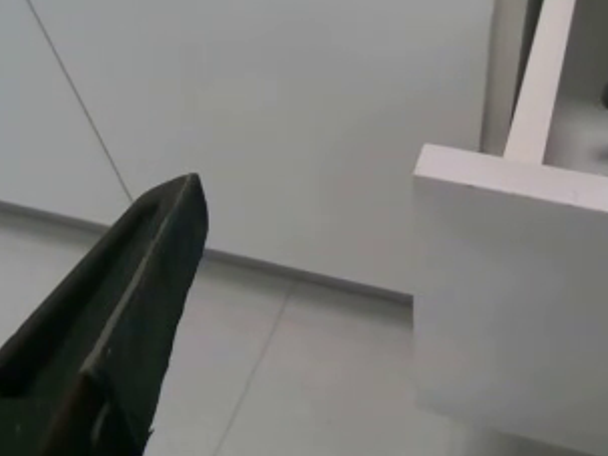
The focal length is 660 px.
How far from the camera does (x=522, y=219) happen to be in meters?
0.238

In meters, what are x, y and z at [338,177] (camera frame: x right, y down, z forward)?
(0.033, -0.046, 0.609)

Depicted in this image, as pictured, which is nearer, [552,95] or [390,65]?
[552,95]

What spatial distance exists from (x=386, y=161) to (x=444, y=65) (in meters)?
0.120

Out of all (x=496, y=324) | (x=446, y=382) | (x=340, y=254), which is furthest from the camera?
(x=340, y=254)

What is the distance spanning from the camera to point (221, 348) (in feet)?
2.635

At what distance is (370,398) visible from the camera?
0.747 m

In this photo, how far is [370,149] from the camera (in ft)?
1.861

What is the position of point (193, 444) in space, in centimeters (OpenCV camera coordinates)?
(-11.7, 23.7, 74.0)

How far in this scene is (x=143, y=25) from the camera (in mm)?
549

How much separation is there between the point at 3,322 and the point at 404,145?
0.578m

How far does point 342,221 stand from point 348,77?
18.3 centimetres

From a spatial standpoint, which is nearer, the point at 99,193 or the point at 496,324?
the point at 496,324

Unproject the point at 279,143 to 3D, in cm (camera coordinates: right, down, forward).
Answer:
(-2.0, -7.6, 60.1)

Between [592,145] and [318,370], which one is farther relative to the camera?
[318,370]

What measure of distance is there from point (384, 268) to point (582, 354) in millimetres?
408

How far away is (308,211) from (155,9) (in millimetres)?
235

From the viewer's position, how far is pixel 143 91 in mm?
611

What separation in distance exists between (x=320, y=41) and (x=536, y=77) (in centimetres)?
21.1

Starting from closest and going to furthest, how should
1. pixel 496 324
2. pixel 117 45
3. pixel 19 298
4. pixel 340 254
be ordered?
pixel 496 324 < pixel 117 45 < pixel 340 254 < pixel 19 298

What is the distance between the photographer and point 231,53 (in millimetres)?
539

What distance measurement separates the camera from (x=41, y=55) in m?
0.622

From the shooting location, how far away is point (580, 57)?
1.763 feet
